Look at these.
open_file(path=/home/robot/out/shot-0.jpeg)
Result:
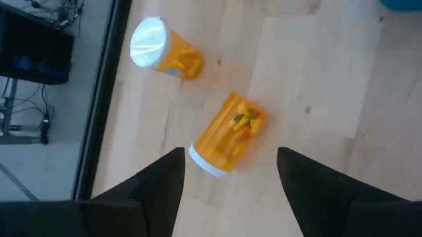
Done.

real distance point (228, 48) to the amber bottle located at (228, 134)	4.0 in
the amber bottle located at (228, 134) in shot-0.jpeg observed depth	6.8 in
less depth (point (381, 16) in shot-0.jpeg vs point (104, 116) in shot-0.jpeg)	point (381, 16) in shot-0.jpeg
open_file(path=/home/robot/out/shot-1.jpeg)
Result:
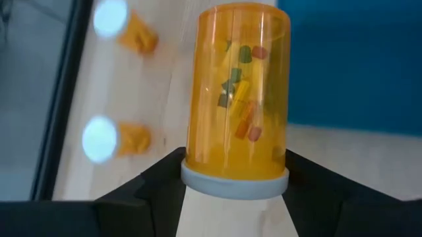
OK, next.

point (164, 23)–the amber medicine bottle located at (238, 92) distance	9.9 in
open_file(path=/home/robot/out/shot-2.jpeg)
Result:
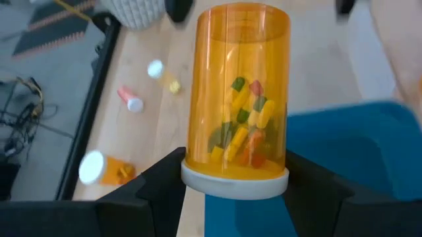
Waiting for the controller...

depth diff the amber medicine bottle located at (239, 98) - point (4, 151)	-79.2 in
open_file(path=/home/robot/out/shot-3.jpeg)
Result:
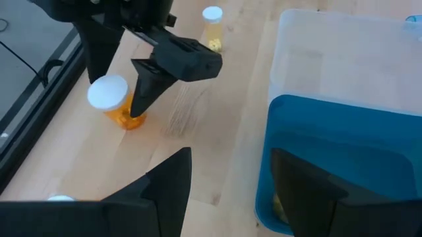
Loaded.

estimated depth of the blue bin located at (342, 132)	9.6 in
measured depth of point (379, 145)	9.7 in
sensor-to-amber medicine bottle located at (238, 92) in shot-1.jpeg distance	3.0 in
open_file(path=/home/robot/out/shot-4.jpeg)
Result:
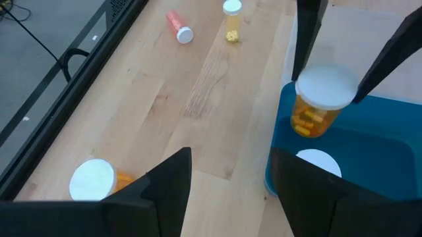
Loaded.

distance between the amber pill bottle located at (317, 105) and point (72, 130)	12.6 in
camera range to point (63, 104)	12.0 in
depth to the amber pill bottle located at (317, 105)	6.5 in
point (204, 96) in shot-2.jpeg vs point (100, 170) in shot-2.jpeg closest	point (204, 96) in shot-2.jpeg
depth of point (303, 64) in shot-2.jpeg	11.6 in
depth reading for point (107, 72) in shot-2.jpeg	18.5 in
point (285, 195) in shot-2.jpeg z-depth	3.6 in
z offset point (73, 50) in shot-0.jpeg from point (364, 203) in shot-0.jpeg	77.5 in
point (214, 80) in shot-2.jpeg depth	3.1 in
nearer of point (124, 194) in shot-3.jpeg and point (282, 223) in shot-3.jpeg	point (124, 194) in shot-3.jpeg
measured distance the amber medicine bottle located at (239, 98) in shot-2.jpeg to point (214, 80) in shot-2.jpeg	0.5 in
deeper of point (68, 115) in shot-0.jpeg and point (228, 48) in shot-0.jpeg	point (68, 115) in shot-0.jpeg
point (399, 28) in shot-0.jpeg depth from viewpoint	6.1 in
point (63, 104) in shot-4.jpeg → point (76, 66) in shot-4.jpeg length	44.9 in
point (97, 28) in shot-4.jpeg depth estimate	64.7 in
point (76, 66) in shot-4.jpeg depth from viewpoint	48.8 in
